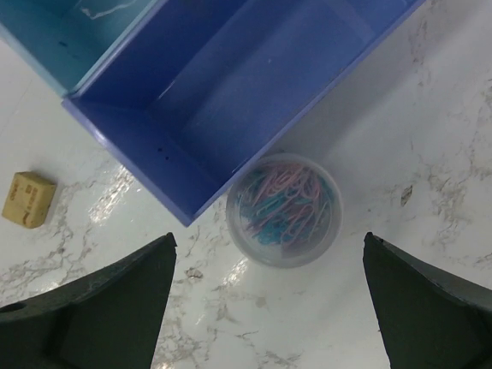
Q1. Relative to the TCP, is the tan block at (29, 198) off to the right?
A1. No

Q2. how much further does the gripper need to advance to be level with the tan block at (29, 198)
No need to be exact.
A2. ~6 cm

